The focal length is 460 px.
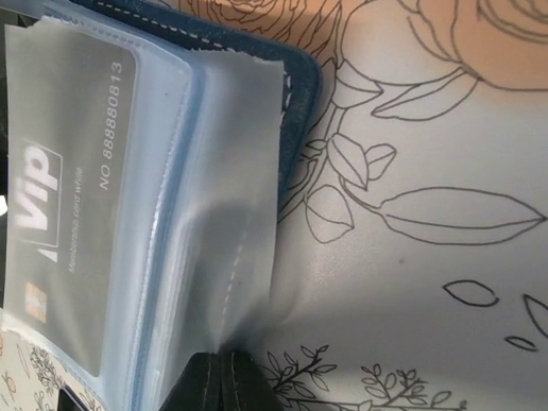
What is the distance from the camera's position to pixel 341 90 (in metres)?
0.07

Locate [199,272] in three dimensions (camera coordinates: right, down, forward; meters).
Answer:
(-0.014, 0.012, 0.084)

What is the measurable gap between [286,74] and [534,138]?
3.5cm

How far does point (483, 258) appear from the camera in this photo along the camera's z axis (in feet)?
0.21

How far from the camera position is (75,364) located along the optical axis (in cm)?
11.5

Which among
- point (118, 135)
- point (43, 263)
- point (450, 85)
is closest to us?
point (450, 85)

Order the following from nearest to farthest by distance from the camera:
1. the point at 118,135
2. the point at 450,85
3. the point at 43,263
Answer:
the point at 450,85 < the point at 118,135 < the point at 43,263

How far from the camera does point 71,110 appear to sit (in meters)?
0.09

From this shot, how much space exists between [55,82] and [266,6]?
0.161 ft

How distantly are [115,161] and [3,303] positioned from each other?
0.239 ft

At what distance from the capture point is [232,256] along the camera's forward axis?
8.2cm

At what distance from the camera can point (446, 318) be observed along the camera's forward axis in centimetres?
6.9

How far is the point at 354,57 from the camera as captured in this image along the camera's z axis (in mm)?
69

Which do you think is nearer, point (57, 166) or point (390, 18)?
point (390, 18)

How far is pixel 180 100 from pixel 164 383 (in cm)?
6.0

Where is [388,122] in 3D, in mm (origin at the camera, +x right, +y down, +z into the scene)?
(16, -12, 68)

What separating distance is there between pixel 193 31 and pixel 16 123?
2.11 inches

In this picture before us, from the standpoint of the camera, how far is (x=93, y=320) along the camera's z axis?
4.17 inches

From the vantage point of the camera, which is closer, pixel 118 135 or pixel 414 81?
pixel 414 81

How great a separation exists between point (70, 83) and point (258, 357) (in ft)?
0.23

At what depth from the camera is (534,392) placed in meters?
0.07

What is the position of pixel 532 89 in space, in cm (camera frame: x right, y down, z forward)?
(3.0, -1.4, 5.8)

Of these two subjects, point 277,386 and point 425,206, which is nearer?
point 425,206
